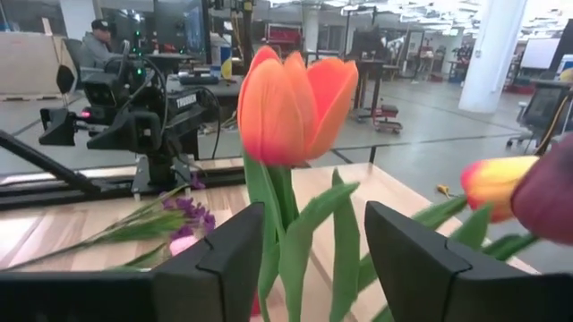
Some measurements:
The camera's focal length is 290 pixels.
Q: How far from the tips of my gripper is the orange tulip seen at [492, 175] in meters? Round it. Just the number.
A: 0.10
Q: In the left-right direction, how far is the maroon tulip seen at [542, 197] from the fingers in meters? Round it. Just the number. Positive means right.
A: 0.09
